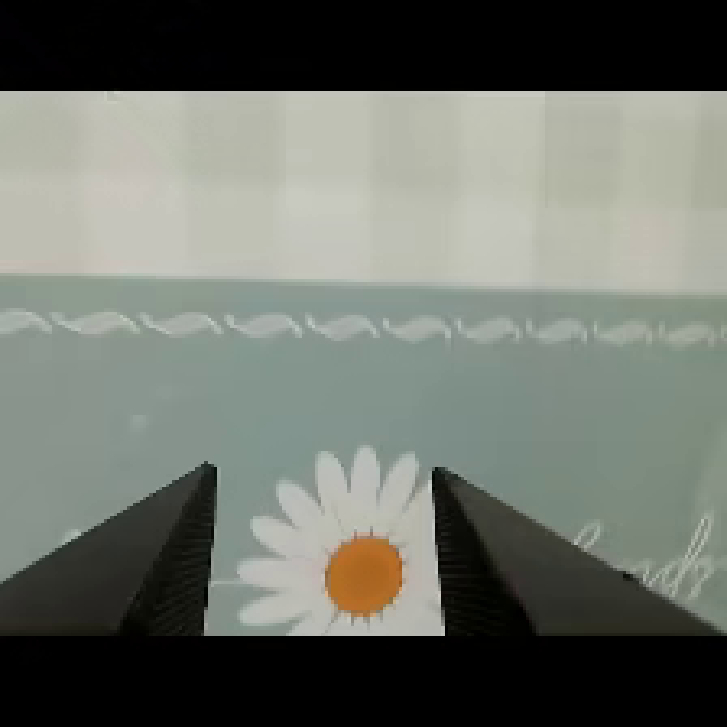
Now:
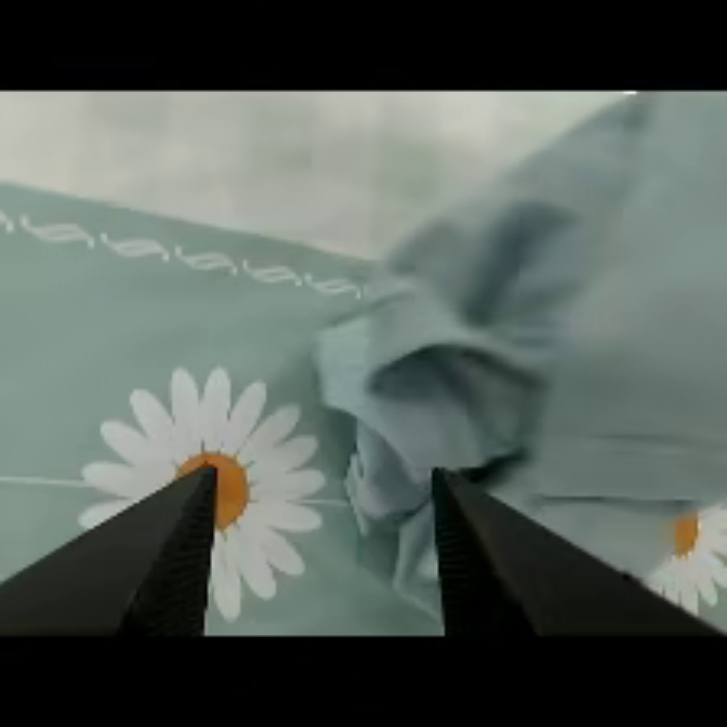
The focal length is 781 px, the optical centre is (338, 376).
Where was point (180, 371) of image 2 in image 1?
[324, 455]
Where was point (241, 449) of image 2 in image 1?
[394, 529]
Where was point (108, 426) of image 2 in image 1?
[257, 521]
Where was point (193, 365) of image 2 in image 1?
[340, 447]
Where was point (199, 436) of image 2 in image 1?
[350, 521]
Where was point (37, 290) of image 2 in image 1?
[172, 395]
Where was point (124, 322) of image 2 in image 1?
[263, 414]
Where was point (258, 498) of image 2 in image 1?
[413, 573]
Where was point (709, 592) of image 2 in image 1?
out of view
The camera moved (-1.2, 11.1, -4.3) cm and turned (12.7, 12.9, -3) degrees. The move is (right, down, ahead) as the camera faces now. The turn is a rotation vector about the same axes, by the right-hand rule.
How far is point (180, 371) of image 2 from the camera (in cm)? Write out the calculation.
Match in image 1: (324, 455)
Lens distortion: small
Without the rotation = (324, 455) rotated by (-12.7, -12.9, 3) degrees = (129, 637)
Parallax in y = 637 - 371 = 266 px
Pixels from centre = 637 - 376 = 261 px
Depth = (focal length * move down - pixels from centre * move ahead) / parallax = (781 * 11.1 - 261 * (-4.3)) / 266 = (8669.1 - (-1122.3)) / 266 = 9791.4 / 266 = 36.8 cm
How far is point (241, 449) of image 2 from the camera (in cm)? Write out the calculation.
Match in image 1: (394, 529)
Lens distortion: small
Without the rotation = (394, 529) rotated by (-12.7, -12.9, 3) degrees = (200, 722)
Parallax in y = 722 - 449 = 273 px
Pixels from centre = 722 - 376 = 346 px
Depth = (focal length * move down - pixels from centre * move ahead) / parallax = (781 * 11.1 - 346 * (-4.3)) / 273 = (8669.1 - (-1487.8)) / 273 = 10156.9 / 273 = 37.2 cm
